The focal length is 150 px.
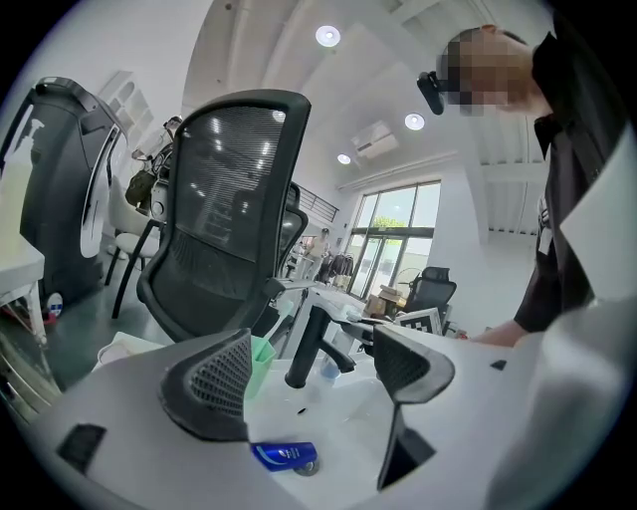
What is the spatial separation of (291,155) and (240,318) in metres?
0.319

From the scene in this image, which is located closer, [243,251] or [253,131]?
[253,131]

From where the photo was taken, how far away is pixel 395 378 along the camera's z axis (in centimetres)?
7.4

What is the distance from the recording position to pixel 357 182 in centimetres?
565.8

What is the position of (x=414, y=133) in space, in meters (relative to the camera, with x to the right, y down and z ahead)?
(2.843, -3.461, 3.096)

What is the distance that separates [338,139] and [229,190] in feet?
19.921

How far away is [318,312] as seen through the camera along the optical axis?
0.844ft

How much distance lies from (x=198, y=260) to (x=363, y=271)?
17.263 ft

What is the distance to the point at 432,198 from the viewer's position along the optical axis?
11.778ft

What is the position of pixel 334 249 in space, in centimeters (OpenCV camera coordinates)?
(85.5, -25.6, 620.8)

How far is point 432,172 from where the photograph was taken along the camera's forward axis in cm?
342.9

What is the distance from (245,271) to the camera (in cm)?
30.9

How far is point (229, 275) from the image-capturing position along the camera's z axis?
315 millimetres

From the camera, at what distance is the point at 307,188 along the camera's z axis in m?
5.794

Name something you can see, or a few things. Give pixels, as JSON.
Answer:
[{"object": "drain", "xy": [307, 465]}]

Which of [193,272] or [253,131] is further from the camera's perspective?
[193,272]

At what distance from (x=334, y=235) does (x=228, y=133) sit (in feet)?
20.773

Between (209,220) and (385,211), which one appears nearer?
(209,220)
